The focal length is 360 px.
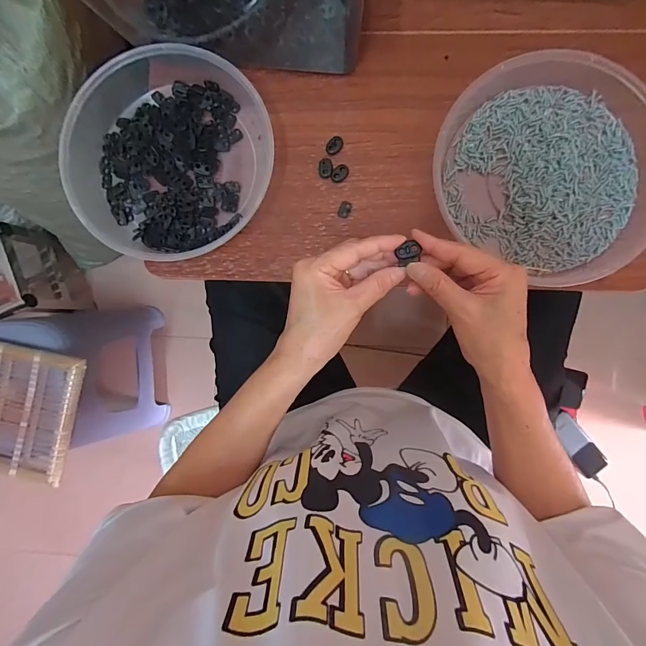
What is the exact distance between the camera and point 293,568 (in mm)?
200

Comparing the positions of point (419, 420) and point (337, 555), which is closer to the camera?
point (337, 555)

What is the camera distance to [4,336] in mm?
704

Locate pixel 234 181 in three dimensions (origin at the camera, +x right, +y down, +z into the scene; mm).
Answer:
(-100, -163, 418)

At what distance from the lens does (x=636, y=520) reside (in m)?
0.87

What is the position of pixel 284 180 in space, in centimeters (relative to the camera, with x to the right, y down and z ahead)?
(-4.2, -16.4, 41.4)

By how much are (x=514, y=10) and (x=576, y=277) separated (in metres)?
0.31

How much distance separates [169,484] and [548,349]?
491 mm

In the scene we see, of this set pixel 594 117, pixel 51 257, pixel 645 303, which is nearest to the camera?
pixel 594 117

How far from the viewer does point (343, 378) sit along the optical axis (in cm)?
58.2

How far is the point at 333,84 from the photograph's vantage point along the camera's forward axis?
1.343ft

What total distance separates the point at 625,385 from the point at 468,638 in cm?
101.4

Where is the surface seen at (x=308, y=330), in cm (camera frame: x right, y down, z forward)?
(-1.1, 0.6, 28.8)

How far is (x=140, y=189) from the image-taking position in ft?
1.41

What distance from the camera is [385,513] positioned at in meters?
0.24

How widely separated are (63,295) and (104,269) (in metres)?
0.13

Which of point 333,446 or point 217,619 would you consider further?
point 333,446

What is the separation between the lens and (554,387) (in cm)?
49.2

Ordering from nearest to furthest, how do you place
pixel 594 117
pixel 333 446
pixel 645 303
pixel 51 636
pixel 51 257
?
pixel 51 636, pixel 333 446, pixel 594 117, pixel 645 303, pixel 51 257

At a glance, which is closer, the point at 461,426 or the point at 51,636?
the point at 51,636

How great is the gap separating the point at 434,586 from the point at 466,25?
52.3 cm

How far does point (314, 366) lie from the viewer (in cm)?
29.8
